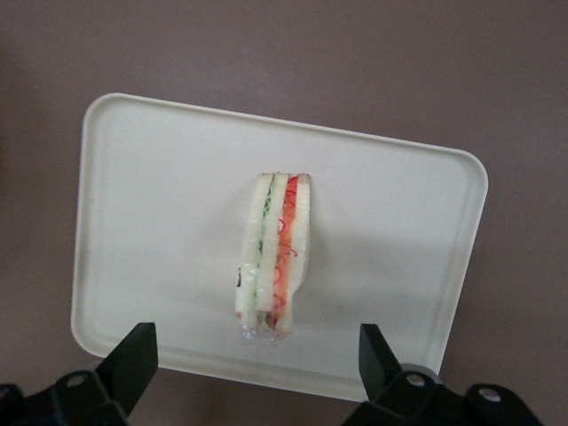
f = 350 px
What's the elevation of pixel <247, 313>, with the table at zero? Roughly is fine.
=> 6 centimetres
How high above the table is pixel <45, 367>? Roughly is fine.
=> 0 centimetres
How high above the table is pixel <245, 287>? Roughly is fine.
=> 6 centimetres
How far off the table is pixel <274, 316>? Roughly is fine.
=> 6 centimetres
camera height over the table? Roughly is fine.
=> 33 centimetres
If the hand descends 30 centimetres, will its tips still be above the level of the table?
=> no
